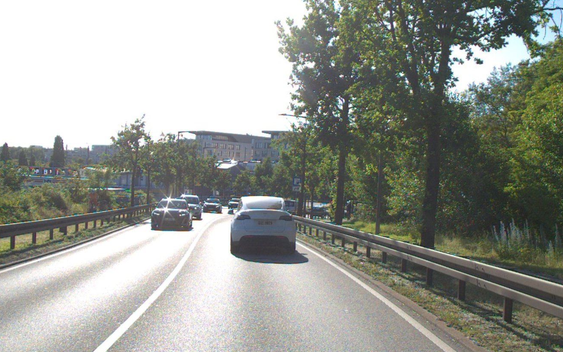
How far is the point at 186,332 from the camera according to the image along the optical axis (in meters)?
8.11

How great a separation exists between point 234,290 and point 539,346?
19.4 ft

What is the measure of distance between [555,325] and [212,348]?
14.1ft

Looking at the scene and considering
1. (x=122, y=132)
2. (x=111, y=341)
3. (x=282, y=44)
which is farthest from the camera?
(x=122, y=132)

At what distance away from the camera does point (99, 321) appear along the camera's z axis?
8730 millimetres

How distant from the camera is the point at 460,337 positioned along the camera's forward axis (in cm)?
769

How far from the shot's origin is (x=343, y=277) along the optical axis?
13.8m

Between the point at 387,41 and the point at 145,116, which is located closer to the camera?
the point at 387,41

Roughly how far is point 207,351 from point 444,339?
8.65 feet

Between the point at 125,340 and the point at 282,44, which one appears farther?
the point at 282,44

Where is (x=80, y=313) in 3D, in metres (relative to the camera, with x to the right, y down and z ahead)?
(-2.72, 1.77, 9.39)

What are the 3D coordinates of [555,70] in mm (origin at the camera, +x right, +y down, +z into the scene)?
(12896, -4714, 32442)

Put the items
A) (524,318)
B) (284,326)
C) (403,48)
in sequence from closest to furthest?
1. (284,326)
2. (524,318)
3. (403,48)

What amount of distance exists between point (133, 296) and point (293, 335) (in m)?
3.95

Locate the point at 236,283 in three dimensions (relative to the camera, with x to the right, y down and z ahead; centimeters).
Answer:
(-84, 188, 1274)

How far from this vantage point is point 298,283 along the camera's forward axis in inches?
498

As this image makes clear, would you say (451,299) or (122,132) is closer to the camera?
(451,299)

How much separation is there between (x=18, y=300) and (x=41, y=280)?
2.57 m

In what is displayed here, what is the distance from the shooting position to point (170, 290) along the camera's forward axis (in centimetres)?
1163

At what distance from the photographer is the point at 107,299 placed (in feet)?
34.5

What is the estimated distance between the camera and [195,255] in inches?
745

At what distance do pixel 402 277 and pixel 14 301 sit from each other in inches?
271

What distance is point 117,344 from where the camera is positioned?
7337 mm
